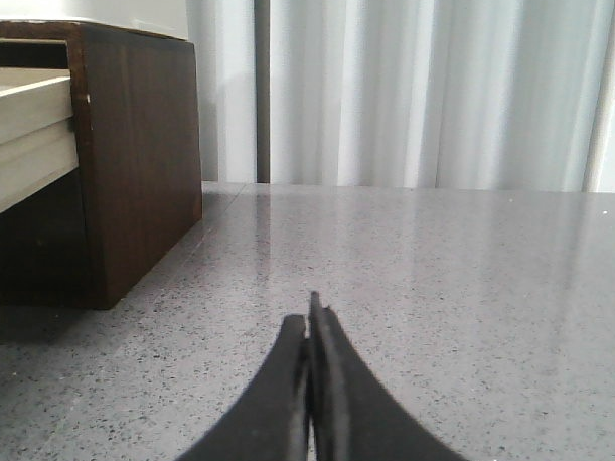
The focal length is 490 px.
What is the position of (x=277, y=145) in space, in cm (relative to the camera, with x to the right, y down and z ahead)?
(-4.9, -13.7, 79.3)

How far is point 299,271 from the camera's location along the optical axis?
0.468 m

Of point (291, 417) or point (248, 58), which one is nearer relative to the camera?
point (291, 417)

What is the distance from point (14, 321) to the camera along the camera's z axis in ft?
1.207

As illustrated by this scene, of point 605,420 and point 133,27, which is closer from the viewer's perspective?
point 605,420

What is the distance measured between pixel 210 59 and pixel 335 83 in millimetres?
194

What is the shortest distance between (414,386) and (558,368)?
0.100m

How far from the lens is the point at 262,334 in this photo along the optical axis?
35.8 cm

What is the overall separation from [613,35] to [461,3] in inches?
8.77

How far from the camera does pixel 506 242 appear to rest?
56.6 centimetres

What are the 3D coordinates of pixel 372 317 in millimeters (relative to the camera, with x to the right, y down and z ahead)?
(50, 67, 386)

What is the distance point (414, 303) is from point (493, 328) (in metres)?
0.064

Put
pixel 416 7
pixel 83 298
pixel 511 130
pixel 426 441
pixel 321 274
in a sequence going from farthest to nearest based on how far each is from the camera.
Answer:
pixel 511 130 → pixel 416 7 → pixel 321 274 → pixel 83 298 → pixel 426 441

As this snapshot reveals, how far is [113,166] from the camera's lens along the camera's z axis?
37.5cm

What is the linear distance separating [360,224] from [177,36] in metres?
0.298

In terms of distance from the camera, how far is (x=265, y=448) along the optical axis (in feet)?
0.215

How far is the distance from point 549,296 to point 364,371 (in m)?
0.398

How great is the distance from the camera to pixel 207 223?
601 mm

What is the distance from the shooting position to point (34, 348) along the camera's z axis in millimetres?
334

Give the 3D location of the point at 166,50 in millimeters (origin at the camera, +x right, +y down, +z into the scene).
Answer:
(-134, -171, 469)

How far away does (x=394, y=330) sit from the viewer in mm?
368

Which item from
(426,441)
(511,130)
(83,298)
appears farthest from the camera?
(511,130)
